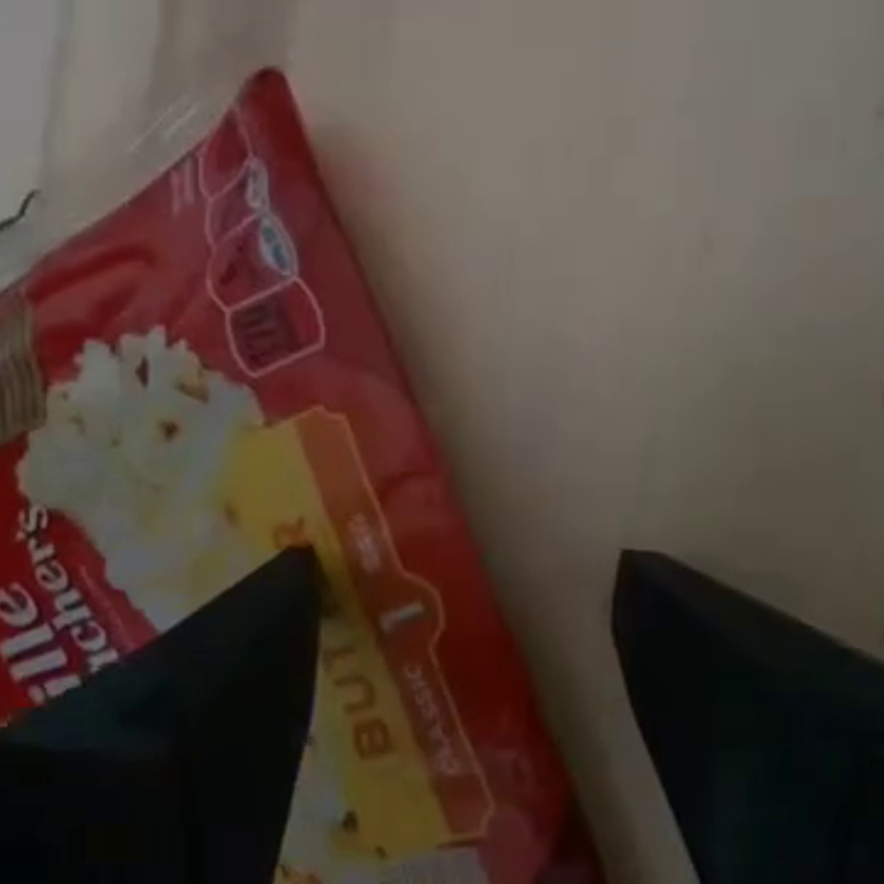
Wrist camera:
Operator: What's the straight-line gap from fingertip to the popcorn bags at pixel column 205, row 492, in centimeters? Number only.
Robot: 4.2
